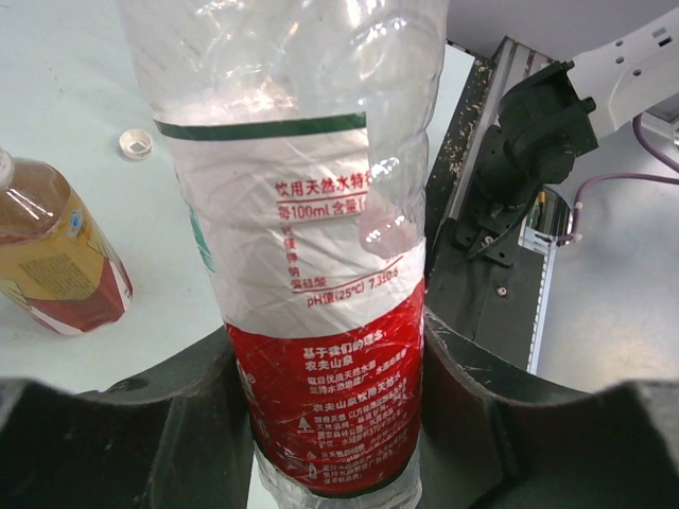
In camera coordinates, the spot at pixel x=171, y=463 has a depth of 6.1 centimetres.
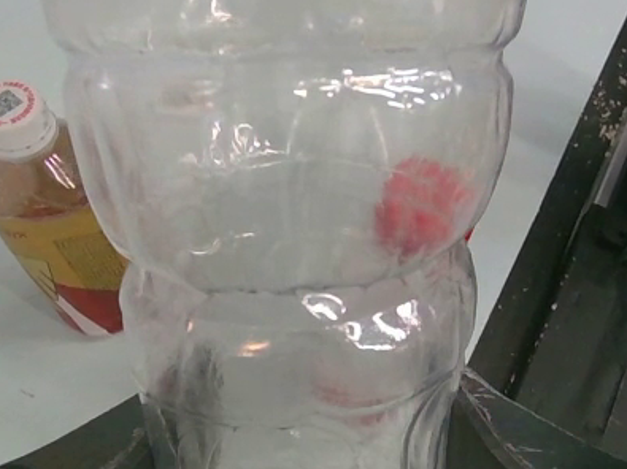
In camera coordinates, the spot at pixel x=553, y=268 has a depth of 45.0 centimetres.
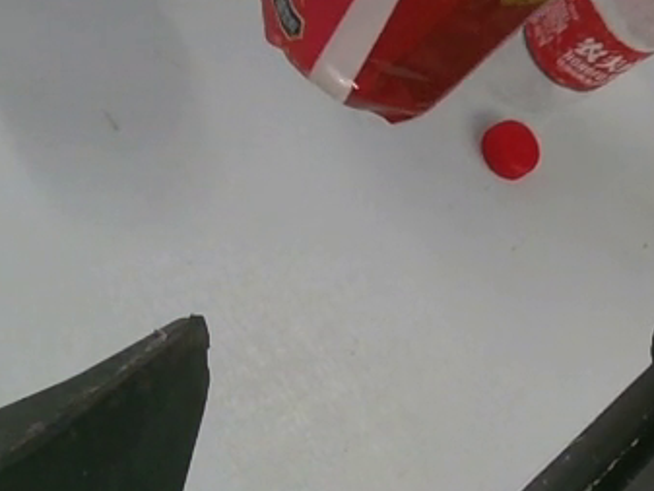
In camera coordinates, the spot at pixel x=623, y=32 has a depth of 33.8 centimetres.
